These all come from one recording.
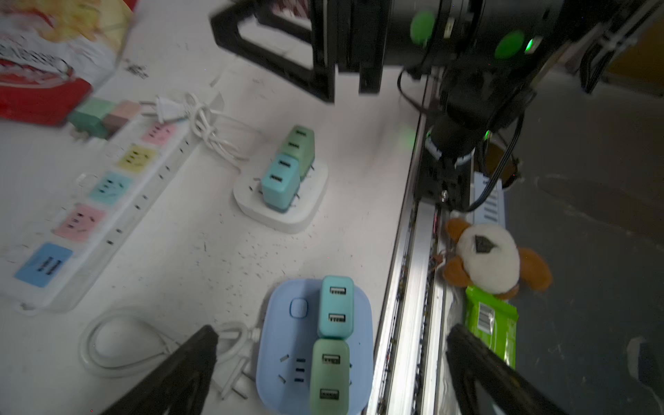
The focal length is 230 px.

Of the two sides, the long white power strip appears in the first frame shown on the left.
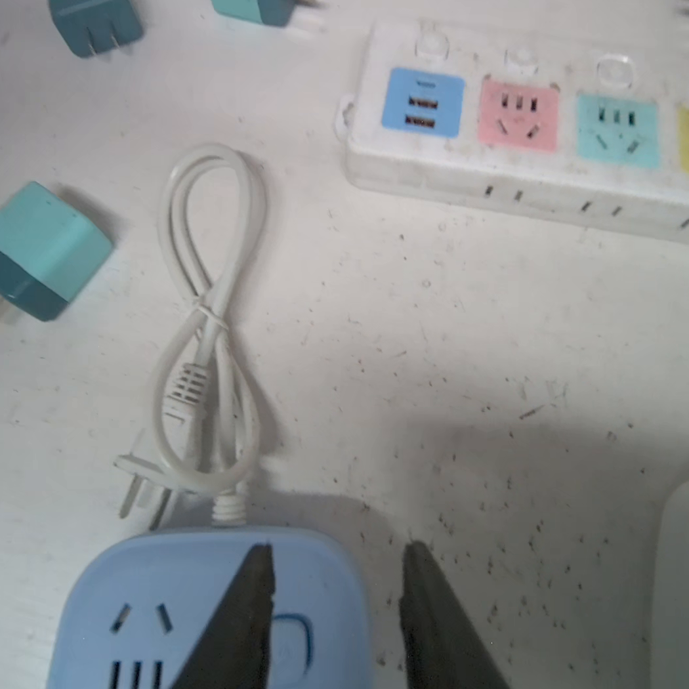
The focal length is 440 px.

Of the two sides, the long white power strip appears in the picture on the right.
